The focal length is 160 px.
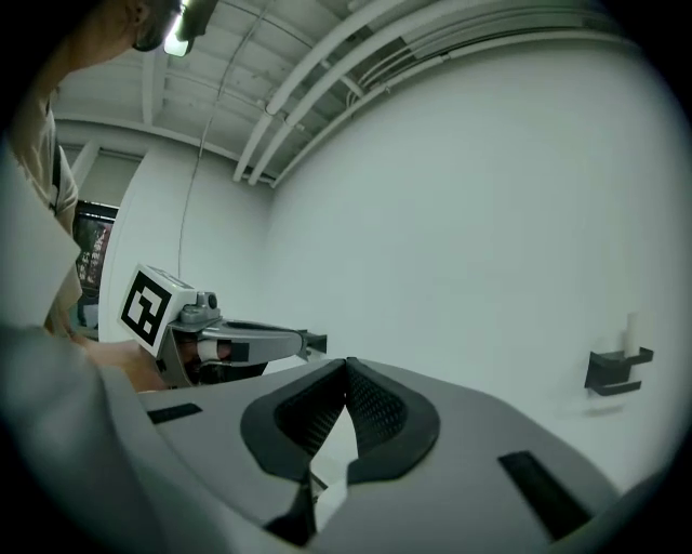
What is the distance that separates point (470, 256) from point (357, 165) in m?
0.74

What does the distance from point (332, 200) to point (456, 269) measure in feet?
2.46

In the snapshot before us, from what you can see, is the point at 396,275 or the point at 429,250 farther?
the point at 396,275

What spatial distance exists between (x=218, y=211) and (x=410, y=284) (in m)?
1.84

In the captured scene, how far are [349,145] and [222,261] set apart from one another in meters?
1.48

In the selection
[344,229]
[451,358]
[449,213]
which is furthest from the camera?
[344,229]

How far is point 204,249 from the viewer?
124.1 cm

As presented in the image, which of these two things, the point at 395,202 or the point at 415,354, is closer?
the point at 415,354

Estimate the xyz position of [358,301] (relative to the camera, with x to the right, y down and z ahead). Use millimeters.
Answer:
(46, 98, 669)

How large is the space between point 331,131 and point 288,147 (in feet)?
2.21

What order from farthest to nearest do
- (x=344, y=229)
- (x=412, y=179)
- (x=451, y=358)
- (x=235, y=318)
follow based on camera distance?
(x=235, y=318) → (x=344, y=229) → (x=412, y=179) → (x=451, y=358)

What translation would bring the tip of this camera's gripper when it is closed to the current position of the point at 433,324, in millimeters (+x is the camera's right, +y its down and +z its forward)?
(269, 89, 350)

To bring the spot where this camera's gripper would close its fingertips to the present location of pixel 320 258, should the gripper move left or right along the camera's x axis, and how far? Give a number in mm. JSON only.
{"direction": "left", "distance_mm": 139}

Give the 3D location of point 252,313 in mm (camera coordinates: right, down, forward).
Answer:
(-961, 363, 1508)

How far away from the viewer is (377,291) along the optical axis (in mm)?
612

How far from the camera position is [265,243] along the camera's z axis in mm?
1598

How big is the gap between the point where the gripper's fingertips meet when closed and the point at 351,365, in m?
0.01

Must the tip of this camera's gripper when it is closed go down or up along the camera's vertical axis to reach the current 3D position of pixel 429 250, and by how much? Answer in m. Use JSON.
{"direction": "up", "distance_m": 0.141}

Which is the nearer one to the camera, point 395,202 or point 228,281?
point 395,202

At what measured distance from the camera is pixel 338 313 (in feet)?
2.41

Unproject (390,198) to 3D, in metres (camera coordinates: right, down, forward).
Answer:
(0.180, -0.326, 0.625)

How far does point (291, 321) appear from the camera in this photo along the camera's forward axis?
101.3cm

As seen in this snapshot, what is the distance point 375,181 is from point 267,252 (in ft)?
4.04

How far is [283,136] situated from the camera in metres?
1.02

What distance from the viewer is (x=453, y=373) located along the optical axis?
0.38m

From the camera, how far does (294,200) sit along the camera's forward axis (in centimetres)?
126.1

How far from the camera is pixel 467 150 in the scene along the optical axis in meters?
0.41
